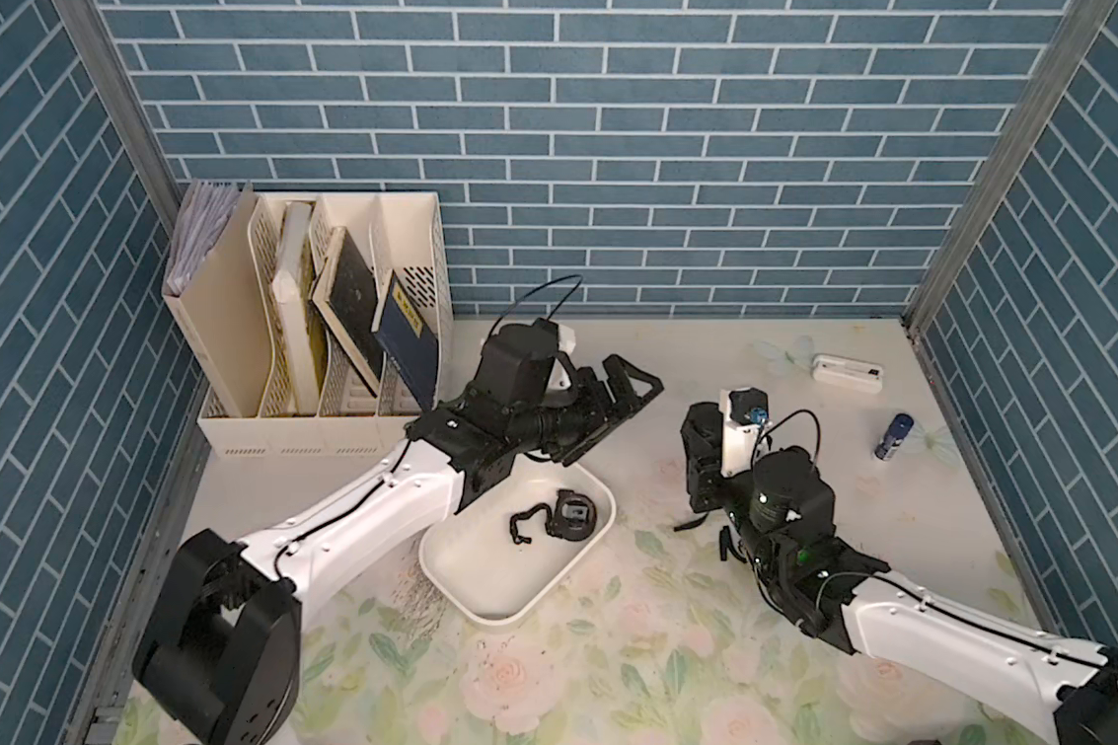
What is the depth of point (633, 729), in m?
0.825
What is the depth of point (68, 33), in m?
0.864
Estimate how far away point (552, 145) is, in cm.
102.6
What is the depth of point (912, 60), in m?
0.928
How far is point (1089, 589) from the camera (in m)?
0.892
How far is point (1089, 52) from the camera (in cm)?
88.9
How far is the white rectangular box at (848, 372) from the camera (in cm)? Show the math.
Endpoints: (811, 364), (884, 380)
True span ≈ 11.5 cm
Apparent span = √((884 - 811)² + (380 - 364)²) = 75 px
Focal length ≈ 730 px
Distance = focal length · true span / apparent span = 730 · 11.5 / 75 = 111.9 cm
